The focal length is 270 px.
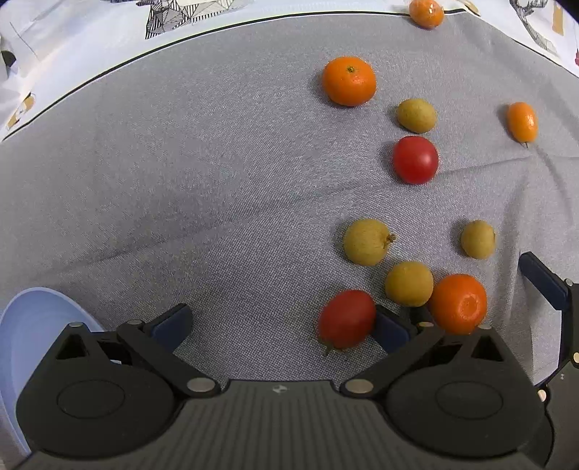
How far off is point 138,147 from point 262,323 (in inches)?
5.96

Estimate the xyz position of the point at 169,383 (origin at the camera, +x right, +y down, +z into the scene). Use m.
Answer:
(-0.030, 0.038, 0.060)

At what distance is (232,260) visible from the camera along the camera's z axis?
0.151 metres

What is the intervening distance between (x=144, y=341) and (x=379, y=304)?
4.73 inches

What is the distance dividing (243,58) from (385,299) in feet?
0.690

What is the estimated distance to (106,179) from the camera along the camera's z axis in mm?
166

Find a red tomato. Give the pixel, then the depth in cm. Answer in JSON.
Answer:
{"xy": [345, 320], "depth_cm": 12.2}

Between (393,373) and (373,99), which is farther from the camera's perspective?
(373,99)

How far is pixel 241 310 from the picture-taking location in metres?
0.144

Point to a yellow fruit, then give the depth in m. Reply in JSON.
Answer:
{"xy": [409, 283], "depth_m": 0.130}

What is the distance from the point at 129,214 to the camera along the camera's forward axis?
160mm

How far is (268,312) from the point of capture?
0.143m

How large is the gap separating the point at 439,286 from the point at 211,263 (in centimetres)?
13.4

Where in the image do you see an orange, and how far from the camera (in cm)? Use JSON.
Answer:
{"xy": [457, 303], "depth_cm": 12.5}

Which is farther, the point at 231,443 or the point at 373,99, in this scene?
the point at 373,99

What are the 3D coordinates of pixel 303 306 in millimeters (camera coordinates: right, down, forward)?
(11, 34, 143)

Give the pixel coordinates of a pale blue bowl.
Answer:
[33, 325]

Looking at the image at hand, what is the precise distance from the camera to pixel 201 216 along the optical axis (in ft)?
0.515

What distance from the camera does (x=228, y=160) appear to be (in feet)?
0.538

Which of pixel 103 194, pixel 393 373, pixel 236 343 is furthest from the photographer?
pixel 103 194

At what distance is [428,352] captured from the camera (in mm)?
73
